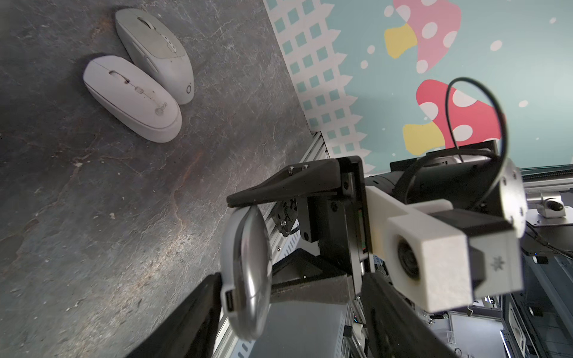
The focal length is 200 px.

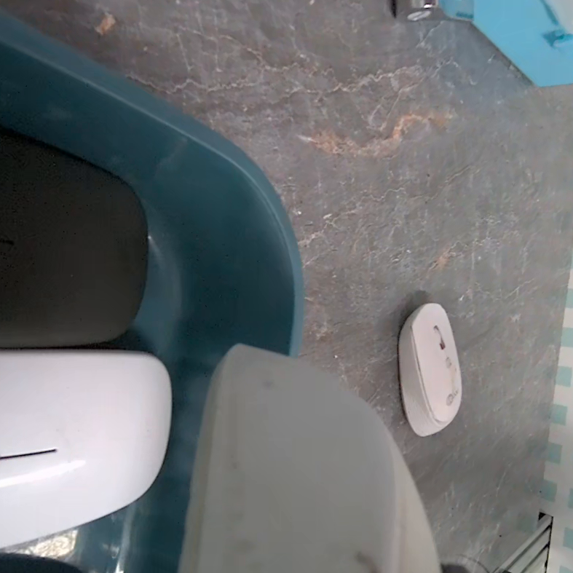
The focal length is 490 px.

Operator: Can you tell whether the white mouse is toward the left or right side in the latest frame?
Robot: right
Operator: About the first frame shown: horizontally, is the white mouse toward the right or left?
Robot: left
